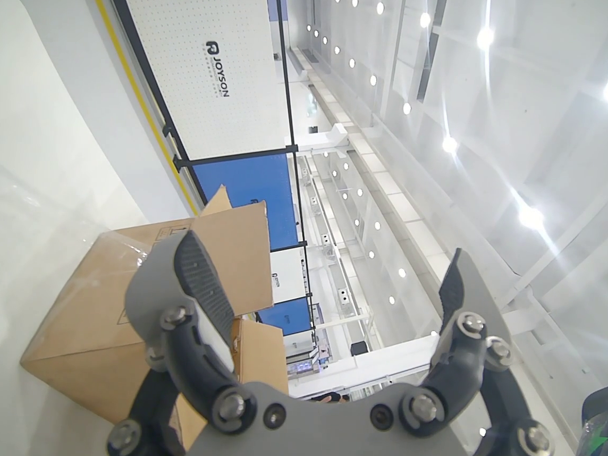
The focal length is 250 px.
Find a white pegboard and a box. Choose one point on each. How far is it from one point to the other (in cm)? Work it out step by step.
White pegboard: pixel (184, 2), depth ~ 162.2 cm
Box: pixel (86, 351), depth ~ 24.9 cm
Gap across the image ~ 187.6 cm
Depth gap = 162.2 - 24.9 = 137.3 cm
Total distance = sqrt(gap across the image**2 + depth gap**2) = sqrt(187.6**2 + 137.3**2) = 232.5 cm
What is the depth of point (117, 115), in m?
1.56
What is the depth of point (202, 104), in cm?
212.9
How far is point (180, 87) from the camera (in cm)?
199.2
